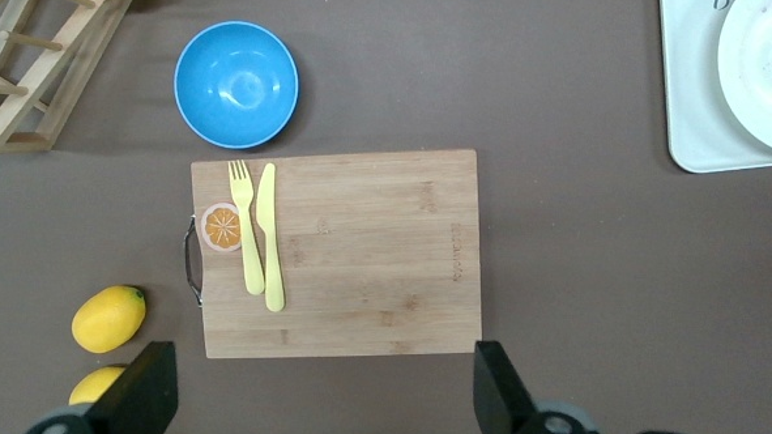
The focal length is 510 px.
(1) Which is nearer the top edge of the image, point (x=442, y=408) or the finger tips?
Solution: the finger tips
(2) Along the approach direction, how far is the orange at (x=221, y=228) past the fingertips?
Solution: 42.1 cm
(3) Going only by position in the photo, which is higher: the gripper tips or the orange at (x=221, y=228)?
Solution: the orange at (x=221, y=228)
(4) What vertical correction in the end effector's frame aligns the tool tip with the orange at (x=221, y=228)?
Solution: down by 5.3 cm
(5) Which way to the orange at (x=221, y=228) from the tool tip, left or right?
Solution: left
